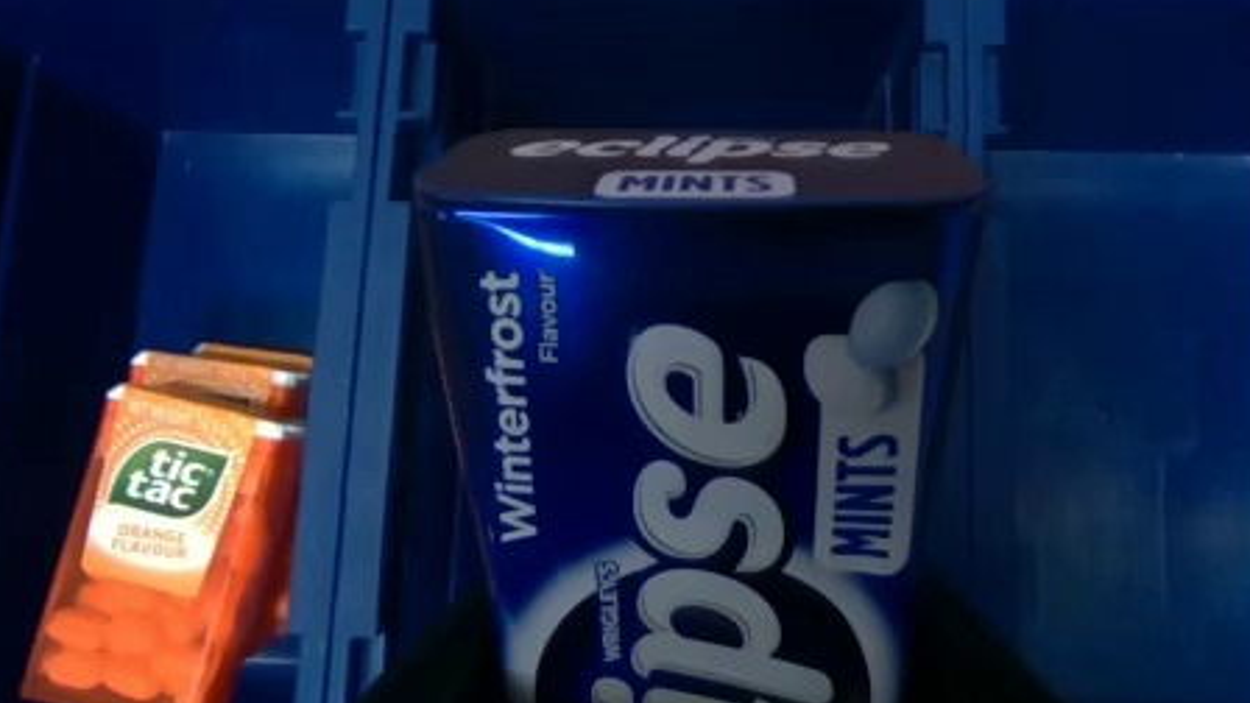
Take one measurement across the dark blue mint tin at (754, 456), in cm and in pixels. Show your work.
Real size ≈ 3.3 cm
Edge pixels: (461, 456), (930, 456)
Size in the image = 930 − 461 = 469 px
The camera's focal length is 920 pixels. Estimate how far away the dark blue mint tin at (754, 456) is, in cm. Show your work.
Distance from the camera = focal length × real size / size in the image = 920 × 3.3 / 469 = 6.5 cm
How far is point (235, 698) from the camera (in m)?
0.181
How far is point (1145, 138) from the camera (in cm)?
21.9
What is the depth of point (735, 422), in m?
0.061
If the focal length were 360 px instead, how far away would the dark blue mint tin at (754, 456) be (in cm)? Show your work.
Distance from the camera = focal length × real size / size in the image = 360 × 3.3 / 469 = 2.5 cm
